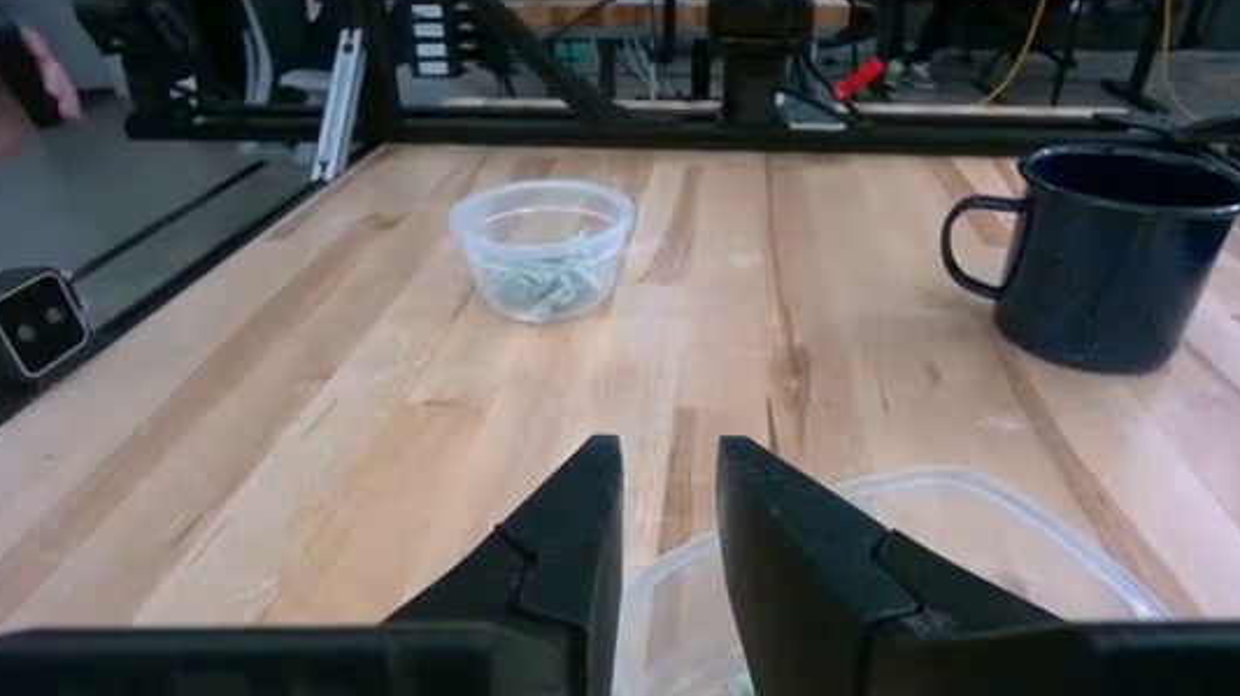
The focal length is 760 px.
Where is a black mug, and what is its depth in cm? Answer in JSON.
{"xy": [1124, 210], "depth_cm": 34.6}
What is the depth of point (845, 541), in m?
0.074
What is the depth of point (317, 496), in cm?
32.5
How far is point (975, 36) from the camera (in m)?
3.380
